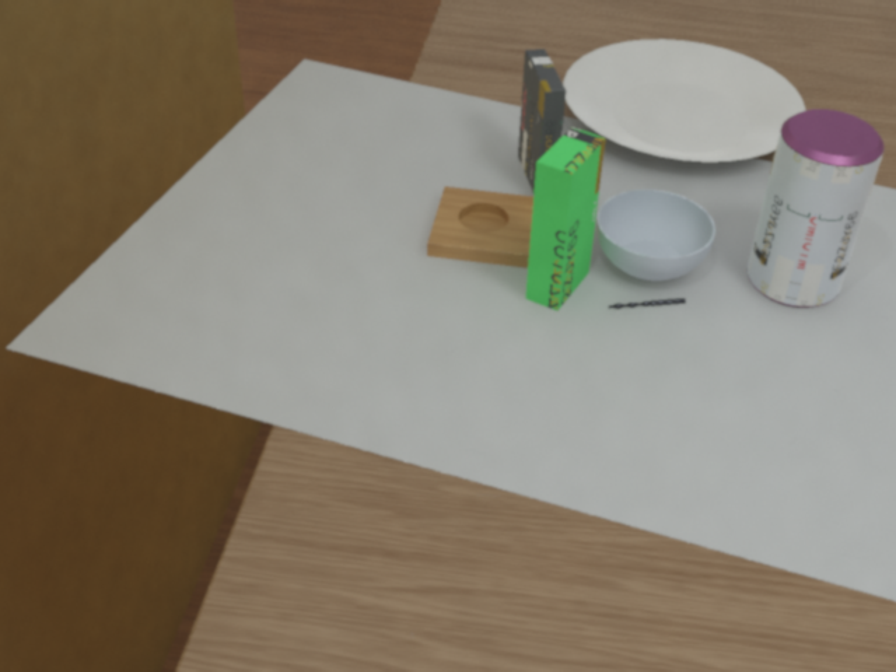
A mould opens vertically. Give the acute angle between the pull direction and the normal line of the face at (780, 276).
90°.

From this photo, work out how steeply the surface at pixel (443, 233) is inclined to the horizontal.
0°.

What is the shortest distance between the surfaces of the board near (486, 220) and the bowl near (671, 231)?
36 mm.

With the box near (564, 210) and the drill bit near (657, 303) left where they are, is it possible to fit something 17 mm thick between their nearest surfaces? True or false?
True.

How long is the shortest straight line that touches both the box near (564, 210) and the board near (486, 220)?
5 mm.

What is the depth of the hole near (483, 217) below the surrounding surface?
8 mm.

